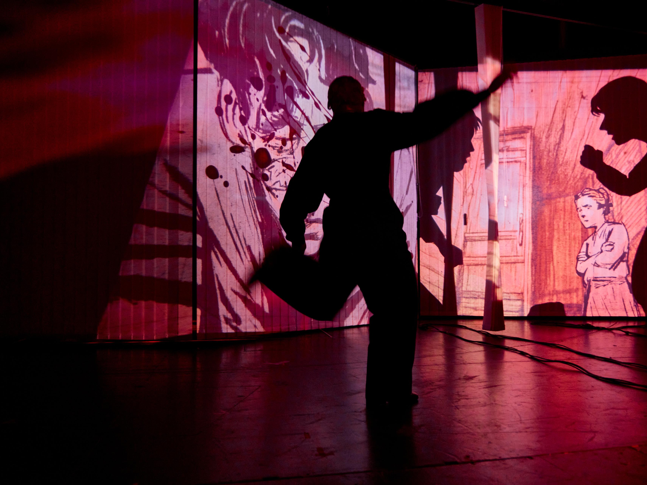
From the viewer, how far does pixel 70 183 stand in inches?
135

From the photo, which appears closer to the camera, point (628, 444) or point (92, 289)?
point (628, 444)

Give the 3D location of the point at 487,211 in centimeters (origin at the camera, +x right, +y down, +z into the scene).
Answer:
(165, -31, 466)

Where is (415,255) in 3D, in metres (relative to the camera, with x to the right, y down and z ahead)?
(0.94, 0.13, 4.78)

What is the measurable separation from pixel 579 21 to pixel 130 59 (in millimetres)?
4153

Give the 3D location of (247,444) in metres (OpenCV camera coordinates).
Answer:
(-0.23, 0.61, 1.42)

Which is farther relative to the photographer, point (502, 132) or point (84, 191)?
point (502, 132)

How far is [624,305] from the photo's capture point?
4.66 m

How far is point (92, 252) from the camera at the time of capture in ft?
11.2

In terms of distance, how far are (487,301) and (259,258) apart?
6.44 ft

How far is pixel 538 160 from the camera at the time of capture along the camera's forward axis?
4.73 metres

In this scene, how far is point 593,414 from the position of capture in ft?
5.36

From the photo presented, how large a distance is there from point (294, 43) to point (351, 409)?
10.5ft

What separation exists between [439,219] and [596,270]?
1.64m

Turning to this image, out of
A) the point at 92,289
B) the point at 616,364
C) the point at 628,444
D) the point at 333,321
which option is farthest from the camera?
the point at 333,321

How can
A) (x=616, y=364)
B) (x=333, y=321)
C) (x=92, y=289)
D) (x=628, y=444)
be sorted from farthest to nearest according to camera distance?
(x=333, y=321) → (x=92, y=289) → (x=616, y=364) → (x=628, y=444)

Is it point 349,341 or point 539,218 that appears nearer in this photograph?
point 349,341

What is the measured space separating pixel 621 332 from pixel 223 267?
3.25 m

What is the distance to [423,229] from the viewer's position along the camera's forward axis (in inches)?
192

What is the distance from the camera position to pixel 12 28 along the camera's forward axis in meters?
3.38

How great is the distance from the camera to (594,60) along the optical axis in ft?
15.6

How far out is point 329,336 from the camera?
3.78m

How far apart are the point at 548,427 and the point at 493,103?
3.23 metres
